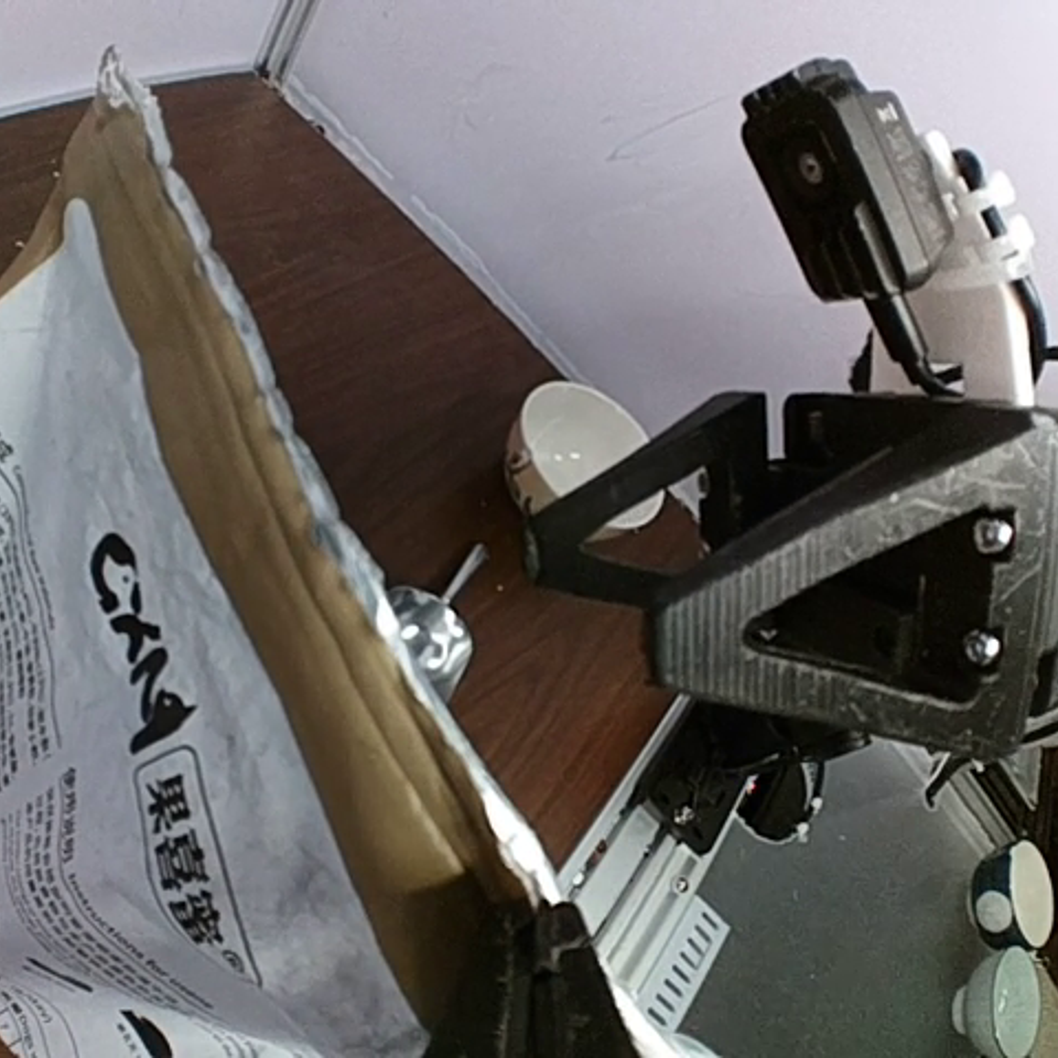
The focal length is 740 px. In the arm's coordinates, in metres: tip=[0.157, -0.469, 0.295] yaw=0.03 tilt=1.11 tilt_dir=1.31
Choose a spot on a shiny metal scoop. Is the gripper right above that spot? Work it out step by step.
Shiny metal scoop: pixel (439, 640)
Spot straight below the gripper: (226, 957)
Offset right in the image ≈ 0.079 m
Offset up in the image ≈ 0.173 m
Image right, in the arm's axes = (cos(yaw), sin(yaw)) = (cos(0.03), sin(0.03)) = (1.000, 0.030)
Image up, in the arm's axes = (-sin(yaw), cos(yaw)) = (-0.030, 1.000)
Move = offset right × image right + offset up × image up = 0.079 × (1.000, 0.030) + 0.173 × (-0.030, 1.000) = (0.074, 0.175) m
Target = tip + move = (0.157, -0.469) + (0.074, 0.175) = (0.231, -0.294) m
Distance to move = √(0.074² + 0.175²) = 0.190 m
Lined up (within 0.02 m)? 0.190 ≥ 0.02, so no
